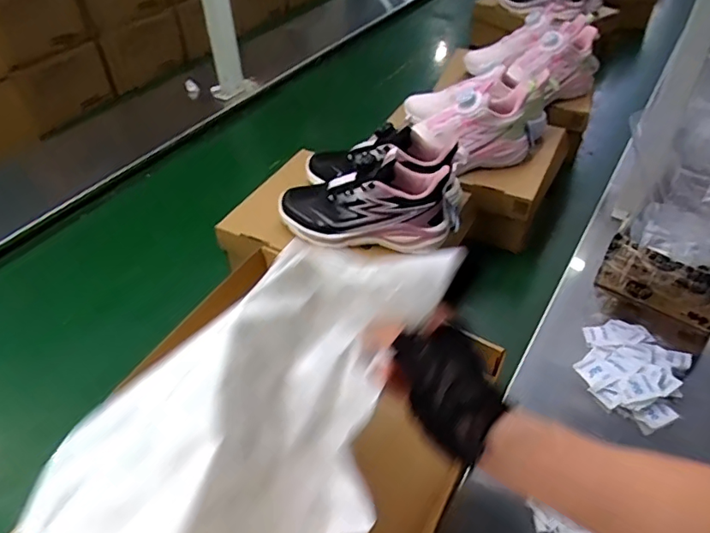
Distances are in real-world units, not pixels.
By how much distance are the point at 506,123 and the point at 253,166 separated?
2.946 ft

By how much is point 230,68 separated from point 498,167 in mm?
703

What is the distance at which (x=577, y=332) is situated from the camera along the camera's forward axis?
92.8cm

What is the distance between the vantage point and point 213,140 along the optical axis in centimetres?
150.0

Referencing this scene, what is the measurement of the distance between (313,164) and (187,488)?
552 millimetres

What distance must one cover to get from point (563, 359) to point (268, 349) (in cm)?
73.3

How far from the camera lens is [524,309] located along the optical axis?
0.90 m

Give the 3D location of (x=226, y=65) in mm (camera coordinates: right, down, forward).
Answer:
(-294, -459, 1207)

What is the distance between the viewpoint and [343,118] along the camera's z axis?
1.33 metres

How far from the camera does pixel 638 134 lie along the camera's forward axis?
25.93 inches

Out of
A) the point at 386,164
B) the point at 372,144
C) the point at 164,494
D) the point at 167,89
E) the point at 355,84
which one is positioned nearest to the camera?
the point at 164,494

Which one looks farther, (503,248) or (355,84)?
(355,84)

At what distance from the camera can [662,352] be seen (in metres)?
0.67

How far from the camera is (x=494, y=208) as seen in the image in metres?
0.82

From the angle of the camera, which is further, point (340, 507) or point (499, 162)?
point (499, 162)

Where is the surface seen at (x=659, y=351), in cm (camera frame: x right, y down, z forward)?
(38.4, 10.7, 66.5)

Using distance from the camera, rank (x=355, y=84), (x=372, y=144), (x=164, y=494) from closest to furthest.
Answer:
1. (x=164, y=494)
2. (x=372, y=144)
3. (x=355, y=84)

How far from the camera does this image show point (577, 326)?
3.032 ft

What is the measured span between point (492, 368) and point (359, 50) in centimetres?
121.6

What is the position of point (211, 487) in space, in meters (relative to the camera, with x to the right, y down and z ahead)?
(-0.090, 0.137, 0.329)

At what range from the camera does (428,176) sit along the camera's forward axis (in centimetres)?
67.4

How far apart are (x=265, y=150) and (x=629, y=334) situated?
3.517 ft

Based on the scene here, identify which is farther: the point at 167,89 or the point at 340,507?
the point at 167,89
